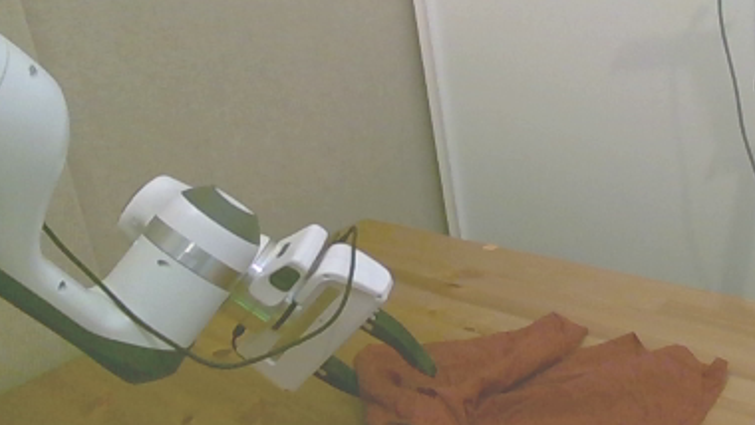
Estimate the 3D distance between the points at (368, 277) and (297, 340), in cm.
12.1
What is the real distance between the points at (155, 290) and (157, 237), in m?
0.05
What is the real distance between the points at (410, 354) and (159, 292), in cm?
26.9
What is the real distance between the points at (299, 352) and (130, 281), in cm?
22.3
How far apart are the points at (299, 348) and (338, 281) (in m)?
0.12
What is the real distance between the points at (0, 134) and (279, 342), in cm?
41.0
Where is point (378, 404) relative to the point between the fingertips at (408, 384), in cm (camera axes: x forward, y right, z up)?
0.7, -3.4, -2.4
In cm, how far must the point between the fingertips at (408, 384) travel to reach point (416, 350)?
5.7
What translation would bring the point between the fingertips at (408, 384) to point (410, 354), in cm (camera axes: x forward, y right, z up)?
-3.6, 0.6, 4.3
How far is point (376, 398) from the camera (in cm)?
86.1
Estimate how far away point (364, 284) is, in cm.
76.9
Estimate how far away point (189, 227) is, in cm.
67.8
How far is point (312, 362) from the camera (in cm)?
83.5
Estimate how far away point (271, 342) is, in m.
0.83
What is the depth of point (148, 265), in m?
0.67
